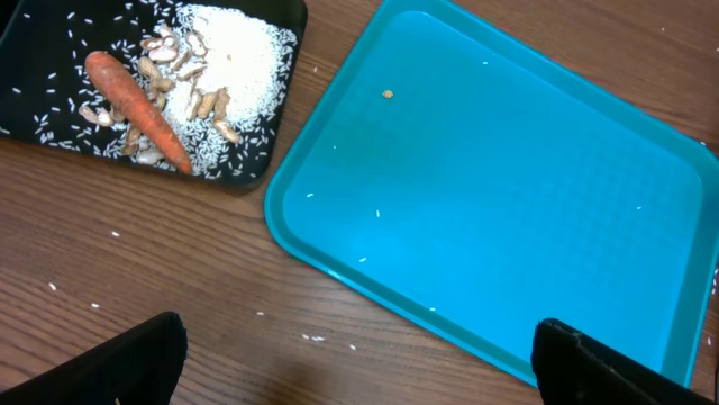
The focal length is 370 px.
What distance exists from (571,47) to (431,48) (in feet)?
0.550

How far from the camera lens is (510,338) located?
32.3cm

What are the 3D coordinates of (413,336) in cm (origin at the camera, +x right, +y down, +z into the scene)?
(4.6, 11.4, 31.3)

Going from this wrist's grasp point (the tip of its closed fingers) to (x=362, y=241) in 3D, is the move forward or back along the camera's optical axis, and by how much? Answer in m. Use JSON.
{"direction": "forward", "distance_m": 0.227}

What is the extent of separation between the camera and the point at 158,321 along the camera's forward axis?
8.5 cm

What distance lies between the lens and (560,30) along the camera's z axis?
0.410 metres

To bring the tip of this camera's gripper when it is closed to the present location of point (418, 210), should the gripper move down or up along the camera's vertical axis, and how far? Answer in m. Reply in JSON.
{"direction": "up", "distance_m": 0.027}

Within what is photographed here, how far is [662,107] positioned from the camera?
0.408 meters

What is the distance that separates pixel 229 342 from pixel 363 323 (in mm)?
109

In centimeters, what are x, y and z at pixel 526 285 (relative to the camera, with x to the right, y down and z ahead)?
(15.3, 7.5, 33.5)

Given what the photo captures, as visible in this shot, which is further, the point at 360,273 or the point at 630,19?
the point at 630,19

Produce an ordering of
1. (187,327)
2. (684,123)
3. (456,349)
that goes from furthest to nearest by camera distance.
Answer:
1. (684,123)
2. (456,349)
3. (187,327)

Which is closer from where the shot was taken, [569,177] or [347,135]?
[347,135]

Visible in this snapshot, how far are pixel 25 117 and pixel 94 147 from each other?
6.1 cm

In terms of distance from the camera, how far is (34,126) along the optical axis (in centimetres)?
30.0

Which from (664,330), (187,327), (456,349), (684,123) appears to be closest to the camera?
(187,327)

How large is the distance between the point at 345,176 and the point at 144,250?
0.179m

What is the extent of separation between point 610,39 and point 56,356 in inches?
24.36

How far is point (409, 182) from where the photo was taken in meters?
0.341

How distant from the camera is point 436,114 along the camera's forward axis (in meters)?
0.360

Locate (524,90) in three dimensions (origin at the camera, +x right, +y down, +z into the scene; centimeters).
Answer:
(17.1, -11.9, 38.1)

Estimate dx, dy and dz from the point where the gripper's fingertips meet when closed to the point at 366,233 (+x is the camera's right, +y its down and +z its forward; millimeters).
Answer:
(6, -7, 229)

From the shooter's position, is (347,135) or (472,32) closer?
(347,135)

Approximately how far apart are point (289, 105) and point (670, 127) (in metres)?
0.402

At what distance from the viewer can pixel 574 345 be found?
78 millimetres

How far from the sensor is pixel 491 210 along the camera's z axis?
1.137 feet

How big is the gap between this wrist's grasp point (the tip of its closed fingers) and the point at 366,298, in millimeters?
224
